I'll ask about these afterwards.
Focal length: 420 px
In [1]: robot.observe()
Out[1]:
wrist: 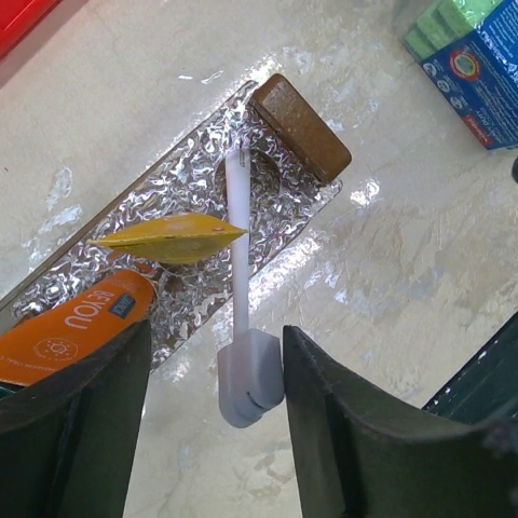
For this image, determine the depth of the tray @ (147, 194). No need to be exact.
21 centimetres

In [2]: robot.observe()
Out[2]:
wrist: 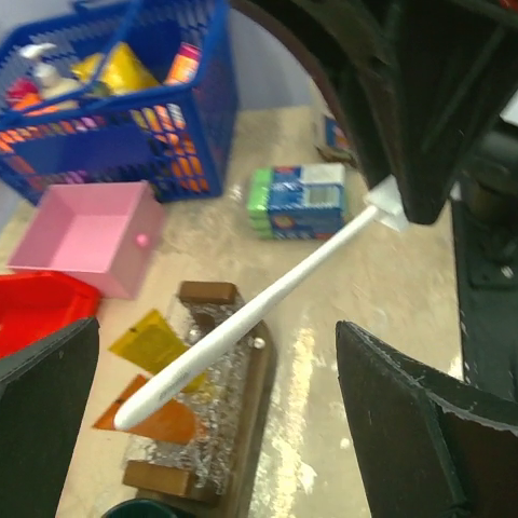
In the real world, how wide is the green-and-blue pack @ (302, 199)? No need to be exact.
12 centimetres

